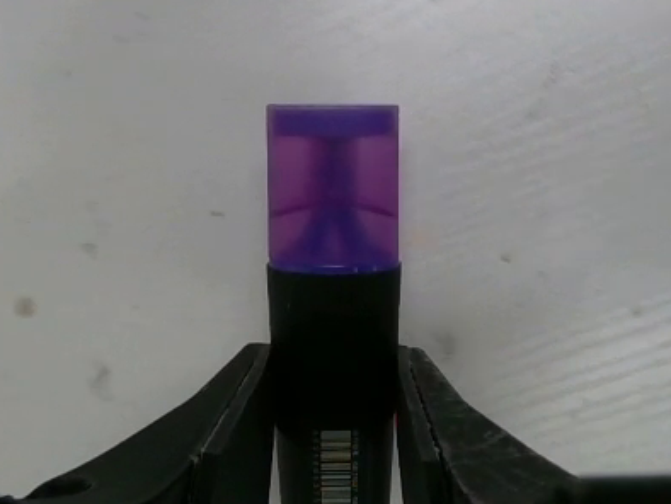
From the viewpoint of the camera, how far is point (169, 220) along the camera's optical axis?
0.546 feet

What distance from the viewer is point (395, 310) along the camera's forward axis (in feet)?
0.42

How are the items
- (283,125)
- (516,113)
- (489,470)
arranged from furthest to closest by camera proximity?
(516,113)
(283,125)
(489,470)

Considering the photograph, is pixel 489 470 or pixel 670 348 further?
pixel 670 348

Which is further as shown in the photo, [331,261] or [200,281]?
[200,281]

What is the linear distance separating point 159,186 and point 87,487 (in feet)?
0.34

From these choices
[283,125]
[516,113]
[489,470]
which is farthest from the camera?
[516,113]

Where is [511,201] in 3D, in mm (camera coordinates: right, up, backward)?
(41, 12, -155)

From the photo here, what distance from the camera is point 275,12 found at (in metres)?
0.15

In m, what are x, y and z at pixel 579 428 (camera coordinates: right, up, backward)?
(0.061, -0.044, -0.162)

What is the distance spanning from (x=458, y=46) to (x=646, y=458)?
11.1 cm

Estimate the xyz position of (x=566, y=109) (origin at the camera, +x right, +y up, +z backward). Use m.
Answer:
(0.052, 0.032, -0.151)

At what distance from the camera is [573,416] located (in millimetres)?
162

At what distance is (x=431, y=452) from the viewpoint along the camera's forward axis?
0.08m

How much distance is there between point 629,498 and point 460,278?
129mm

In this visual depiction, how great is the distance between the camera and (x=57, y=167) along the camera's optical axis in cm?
16.8

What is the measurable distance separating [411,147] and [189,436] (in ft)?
0.29

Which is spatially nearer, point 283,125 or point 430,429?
point 430,429

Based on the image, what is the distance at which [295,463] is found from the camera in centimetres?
13.6

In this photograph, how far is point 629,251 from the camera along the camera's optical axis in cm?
15.4

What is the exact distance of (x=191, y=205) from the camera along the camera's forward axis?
0.541 ft

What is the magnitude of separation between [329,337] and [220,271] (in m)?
0.05

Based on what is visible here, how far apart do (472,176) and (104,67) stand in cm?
9.1
